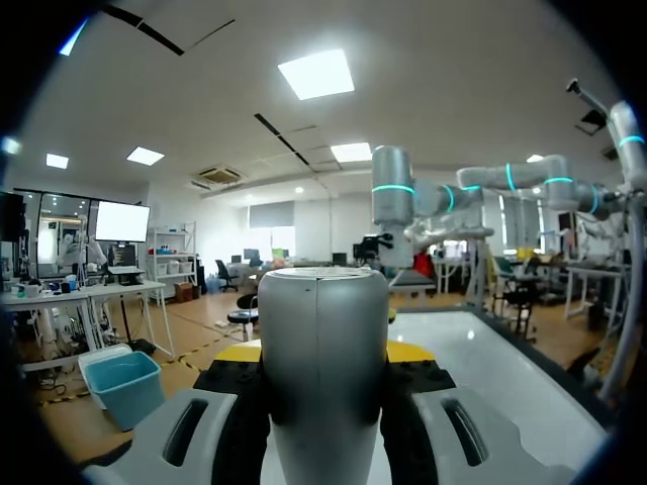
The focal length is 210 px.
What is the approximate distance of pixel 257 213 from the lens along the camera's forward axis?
17.746ft

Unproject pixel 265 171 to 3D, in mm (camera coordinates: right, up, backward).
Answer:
(-1249, 1557, -3913)

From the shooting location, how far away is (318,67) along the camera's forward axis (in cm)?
134.2

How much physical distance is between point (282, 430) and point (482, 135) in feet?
11.632

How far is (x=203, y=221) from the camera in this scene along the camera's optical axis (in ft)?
15.190

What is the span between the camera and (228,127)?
2233 mm

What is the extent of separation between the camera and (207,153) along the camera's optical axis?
108.80 inches

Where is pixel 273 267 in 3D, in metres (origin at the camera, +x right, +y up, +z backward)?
(-0.616, -0.195, -2.343)

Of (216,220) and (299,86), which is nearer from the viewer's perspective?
(299,86)

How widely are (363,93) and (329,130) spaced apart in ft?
2.876

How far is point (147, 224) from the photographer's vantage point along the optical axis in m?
1.548

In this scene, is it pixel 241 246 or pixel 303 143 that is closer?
pixel 303 143

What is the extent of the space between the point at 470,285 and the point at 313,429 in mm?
2469

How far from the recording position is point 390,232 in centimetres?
44.1

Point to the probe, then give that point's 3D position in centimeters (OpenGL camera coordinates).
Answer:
(324,403), at (-0.2, -5.7, -6.5)

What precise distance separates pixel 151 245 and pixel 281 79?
3.960 metres

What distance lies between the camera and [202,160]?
2967 mm

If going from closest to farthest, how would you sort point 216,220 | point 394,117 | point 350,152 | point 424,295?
point 424,295 < point 394,117 < point 350,152 < point 216,220
